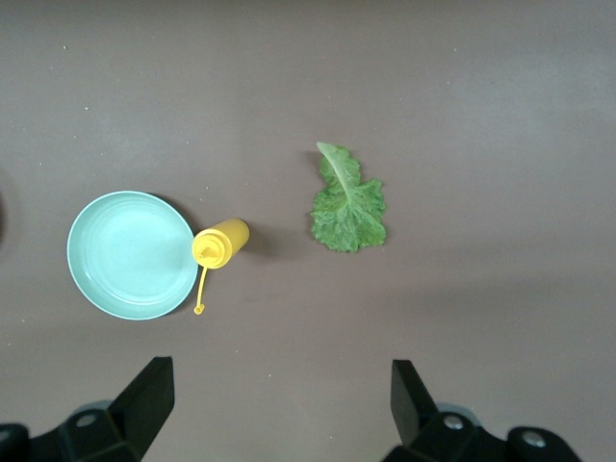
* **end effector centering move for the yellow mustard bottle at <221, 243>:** left 8.7cm / up 1.7cm
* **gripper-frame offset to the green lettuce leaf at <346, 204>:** right 6.7cm / up 5.6cm / forward 38.8cm
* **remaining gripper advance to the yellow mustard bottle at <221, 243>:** 26.4cm
